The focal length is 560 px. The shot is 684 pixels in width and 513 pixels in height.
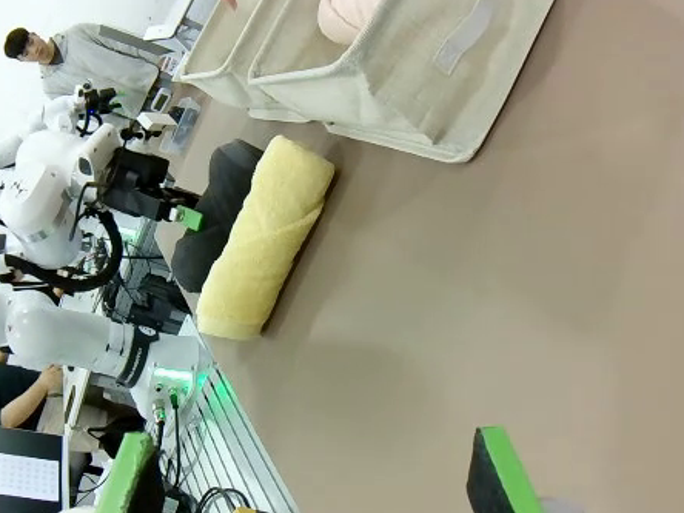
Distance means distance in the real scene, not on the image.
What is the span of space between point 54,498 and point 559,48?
133.7 cm

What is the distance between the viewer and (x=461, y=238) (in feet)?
1.334

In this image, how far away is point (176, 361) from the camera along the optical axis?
3.495 feet

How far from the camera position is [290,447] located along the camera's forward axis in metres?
0.488

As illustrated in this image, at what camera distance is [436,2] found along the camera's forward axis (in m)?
0.362

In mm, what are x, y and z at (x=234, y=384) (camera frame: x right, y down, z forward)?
(-123, 146, 621)

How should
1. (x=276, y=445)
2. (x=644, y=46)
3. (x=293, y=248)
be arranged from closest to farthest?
(x=644, y=46), (x=276, y=445), (x=293, y=248)

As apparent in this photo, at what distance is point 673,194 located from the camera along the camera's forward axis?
27.6 centimetres

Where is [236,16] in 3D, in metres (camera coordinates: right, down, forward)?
(-0.169, -0.396, 0.847)

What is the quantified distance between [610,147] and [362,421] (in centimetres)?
27.1

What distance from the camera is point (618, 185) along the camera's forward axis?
1.015 ft

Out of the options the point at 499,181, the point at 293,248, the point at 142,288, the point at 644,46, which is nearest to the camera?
the point at 644,46

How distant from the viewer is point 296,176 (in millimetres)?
554

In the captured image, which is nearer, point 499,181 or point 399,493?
point 399,493

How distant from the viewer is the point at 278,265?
573 millimetres

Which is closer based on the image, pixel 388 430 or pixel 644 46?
pixel 644 46

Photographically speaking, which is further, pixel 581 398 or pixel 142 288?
pixel 142 288

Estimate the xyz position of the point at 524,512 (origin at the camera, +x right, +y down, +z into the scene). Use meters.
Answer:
(0.036, 0.050, 0.098)

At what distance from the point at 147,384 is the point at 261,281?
0.600 m

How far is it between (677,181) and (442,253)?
187 millimetres

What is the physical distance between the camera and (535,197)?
36.1 cm

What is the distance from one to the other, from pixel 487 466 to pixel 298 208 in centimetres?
46.0

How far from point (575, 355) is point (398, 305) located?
16.8 centimetres
